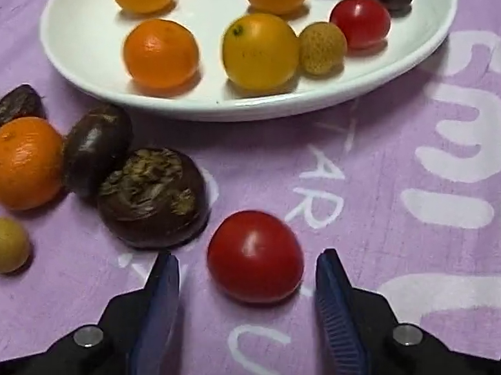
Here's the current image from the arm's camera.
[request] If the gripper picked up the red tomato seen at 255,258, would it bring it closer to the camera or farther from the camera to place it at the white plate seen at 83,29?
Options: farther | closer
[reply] farther
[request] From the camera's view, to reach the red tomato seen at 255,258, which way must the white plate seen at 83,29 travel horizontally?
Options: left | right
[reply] right
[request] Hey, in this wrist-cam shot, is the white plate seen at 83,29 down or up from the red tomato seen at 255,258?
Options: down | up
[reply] up
